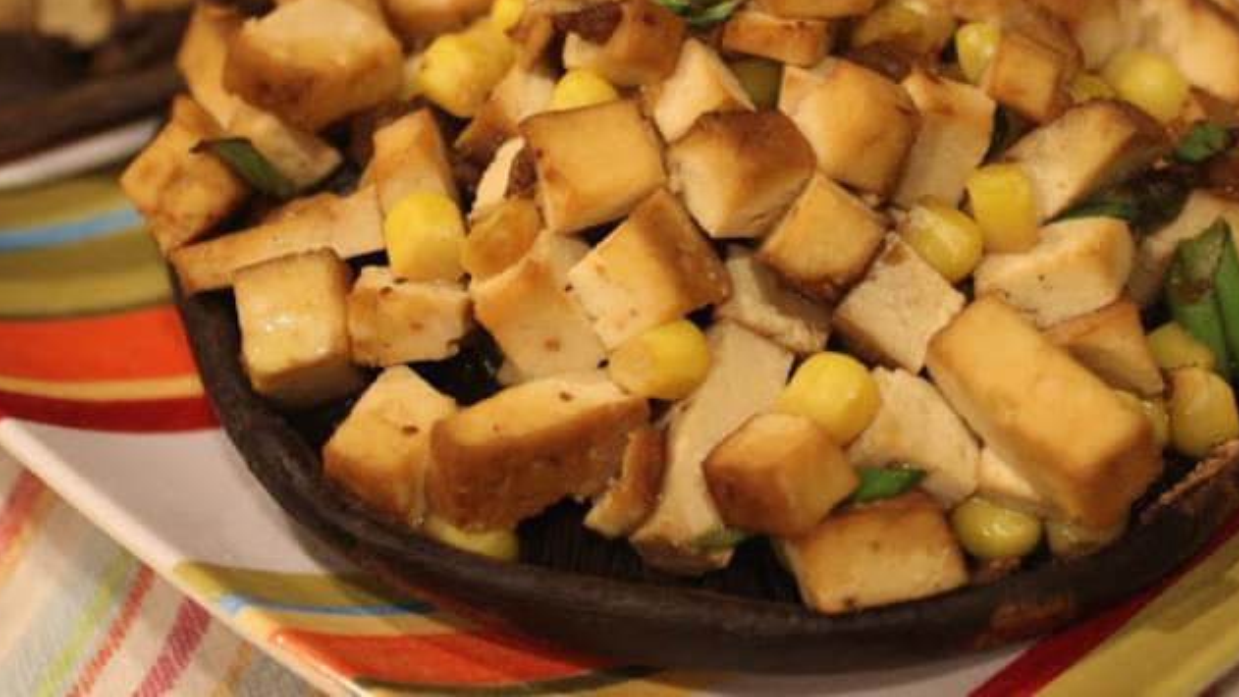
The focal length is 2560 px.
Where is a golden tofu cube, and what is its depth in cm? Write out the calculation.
Location: (1049, 423)
Edge pixels: (949, 324), (1137, 497)
Apparent size = √((1137 − 949)² + (497 − 324)²) = 255 px
Real size ≈ 2.3 cm
Distance = focal length × real size ÷ apparent size = 2560 × 2.3 ÷ 255 = 23.1 cm
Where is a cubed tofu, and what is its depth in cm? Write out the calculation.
Location: (694, 440)
Edge pixels: (662, 568), (751, 332)
Apparent size = √((751 − 662)² + (568 − 332)²) = 252 px
Real size ≈ 2.3 cm
Distance = focal length × real size ÷ apparent size = 2560 × 2.3 ÷ 252 = 23.4 cm
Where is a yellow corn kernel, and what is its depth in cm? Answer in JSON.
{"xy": [833, 395], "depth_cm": 23.2}
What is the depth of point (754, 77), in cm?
25.5
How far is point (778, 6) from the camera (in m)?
0.252
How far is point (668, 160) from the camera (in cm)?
24.6
